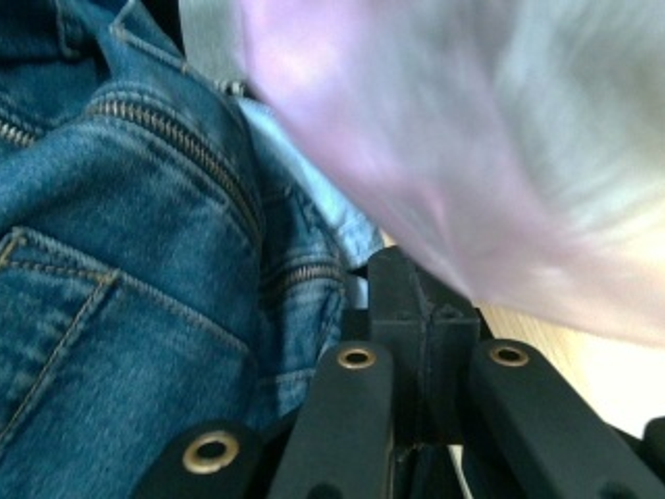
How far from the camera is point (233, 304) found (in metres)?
0.185

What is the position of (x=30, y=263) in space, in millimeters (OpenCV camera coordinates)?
(-90, 4, 141)

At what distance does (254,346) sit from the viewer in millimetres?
204

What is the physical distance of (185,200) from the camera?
0.168 meters

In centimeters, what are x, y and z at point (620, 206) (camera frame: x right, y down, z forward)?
(12.4, -1.8, 18.5)

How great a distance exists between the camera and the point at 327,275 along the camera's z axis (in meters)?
0.238

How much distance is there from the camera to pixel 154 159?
158 mm

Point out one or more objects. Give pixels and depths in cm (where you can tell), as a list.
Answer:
- bag (551, 156)
- denim jacket (84, 258): 15.0 cm

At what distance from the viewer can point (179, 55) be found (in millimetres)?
205

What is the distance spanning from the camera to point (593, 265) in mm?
187

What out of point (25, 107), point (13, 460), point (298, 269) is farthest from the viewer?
point (298, 269)

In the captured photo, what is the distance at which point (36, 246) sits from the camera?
0.142 meters

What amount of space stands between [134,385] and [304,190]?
0.527 feet

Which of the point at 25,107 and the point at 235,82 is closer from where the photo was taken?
the point at 25,107

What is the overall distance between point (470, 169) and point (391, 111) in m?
0.044

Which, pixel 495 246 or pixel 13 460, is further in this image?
pixel 495 246

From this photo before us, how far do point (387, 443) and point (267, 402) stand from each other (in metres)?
0.171

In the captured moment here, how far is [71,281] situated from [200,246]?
0.140ft
